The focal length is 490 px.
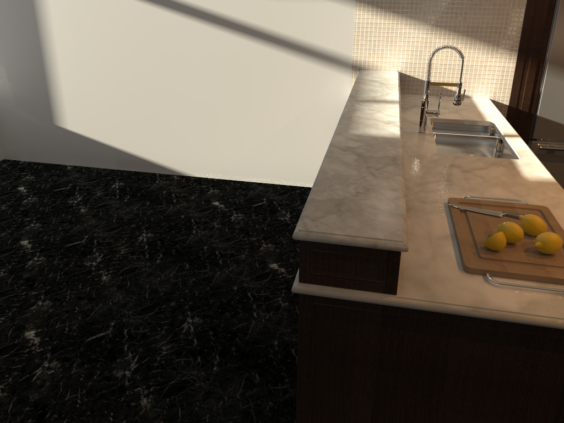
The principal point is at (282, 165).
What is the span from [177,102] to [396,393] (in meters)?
3.44

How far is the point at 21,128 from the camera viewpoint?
493 cm

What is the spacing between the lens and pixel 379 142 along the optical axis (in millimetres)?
2184

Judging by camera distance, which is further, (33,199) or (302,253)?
(33,199)

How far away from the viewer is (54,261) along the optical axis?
3264mm

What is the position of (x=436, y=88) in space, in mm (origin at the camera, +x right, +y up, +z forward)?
(1249, 624, 3931)

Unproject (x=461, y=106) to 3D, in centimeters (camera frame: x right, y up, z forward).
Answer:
(134, 44, 361)

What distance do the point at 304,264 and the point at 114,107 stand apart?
12.1 ft

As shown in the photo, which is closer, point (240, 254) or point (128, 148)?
point (240, 254)

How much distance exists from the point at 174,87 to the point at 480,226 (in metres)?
3.27

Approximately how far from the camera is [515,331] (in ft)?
4.58

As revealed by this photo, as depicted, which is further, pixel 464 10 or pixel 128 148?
pixel 128 148

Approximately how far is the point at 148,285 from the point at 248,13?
2.32 m

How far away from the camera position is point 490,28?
3698 millimetres

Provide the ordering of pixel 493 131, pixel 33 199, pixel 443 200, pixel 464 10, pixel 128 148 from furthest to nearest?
pixel 128 148 > pixel 33 199 > pixel 464 10 > pixel 493 131 > pixel 443 200

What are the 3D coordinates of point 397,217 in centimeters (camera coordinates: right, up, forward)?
(36, -16, 149)

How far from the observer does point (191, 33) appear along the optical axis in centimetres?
421

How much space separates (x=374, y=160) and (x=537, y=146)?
2.57 m

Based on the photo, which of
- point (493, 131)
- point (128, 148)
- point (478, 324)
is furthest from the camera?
point (128, 148)

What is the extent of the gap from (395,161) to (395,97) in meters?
1.20

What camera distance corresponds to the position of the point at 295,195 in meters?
4.30

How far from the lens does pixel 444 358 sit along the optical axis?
1.49 m

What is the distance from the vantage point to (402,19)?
3.81 m
